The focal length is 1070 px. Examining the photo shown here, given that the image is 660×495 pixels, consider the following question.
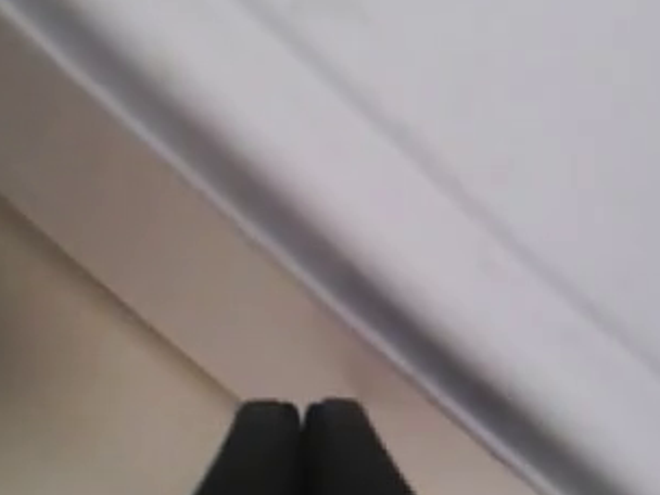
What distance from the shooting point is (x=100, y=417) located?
148 mm

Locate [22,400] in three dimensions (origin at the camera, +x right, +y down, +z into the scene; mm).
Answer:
(-41, 20, 144)

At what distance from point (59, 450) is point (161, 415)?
1.5 cm

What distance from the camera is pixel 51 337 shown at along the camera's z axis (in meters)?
0.15

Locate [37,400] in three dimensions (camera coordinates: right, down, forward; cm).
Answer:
(-3.9, 2.1, 14.5)

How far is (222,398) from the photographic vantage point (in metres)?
0.16

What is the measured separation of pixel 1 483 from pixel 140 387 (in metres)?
0.02

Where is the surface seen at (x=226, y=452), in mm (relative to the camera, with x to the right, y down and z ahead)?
(-10, 19, 103)

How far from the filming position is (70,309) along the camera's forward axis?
0.15m

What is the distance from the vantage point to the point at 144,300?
14.9 centimetres

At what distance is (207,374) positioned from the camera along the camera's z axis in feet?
0.51

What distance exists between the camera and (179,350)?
15.4 cm

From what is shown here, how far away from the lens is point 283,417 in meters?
0.11

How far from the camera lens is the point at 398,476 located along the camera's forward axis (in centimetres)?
9.9
